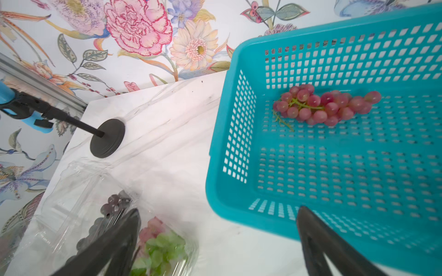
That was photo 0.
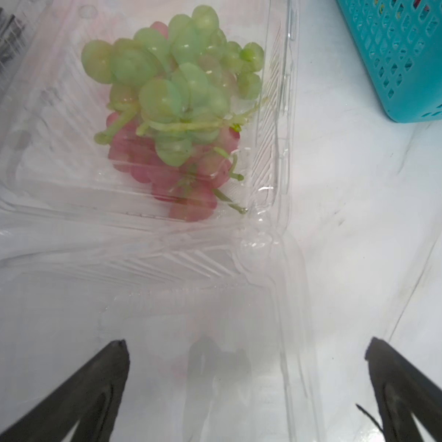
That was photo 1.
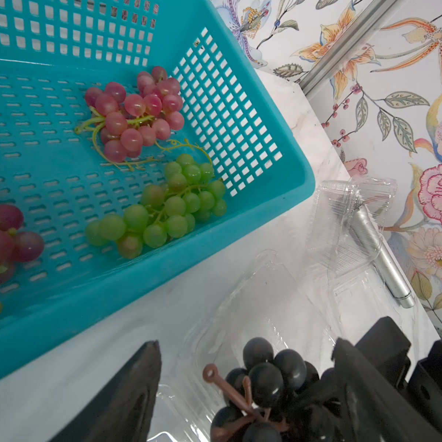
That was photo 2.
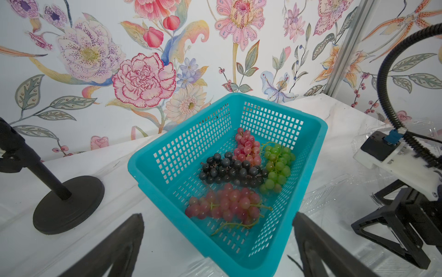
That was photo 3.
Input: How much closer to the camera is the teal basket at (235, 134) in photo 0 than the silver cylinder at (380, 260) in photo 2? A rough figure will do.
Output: 23 centimeters
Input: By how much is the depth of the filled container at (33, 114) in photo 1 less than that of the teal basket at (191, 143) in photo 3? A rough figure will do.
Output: 19 centimeters
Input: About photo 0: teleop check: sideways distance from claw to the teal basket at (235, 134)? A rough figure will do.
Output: Right by 3 centimeters
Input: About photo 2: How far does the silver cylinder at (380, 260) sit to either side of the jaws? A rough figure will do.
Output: Right by 25 centimeters
